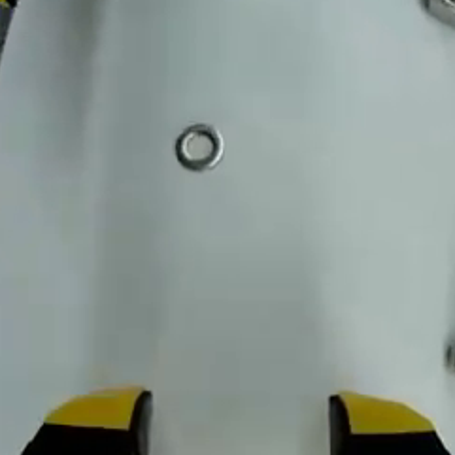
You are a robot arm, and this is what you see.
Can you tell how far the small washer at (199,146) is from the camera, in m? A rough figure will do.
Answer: 0.16
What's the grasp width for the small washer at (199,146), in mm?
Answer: 19
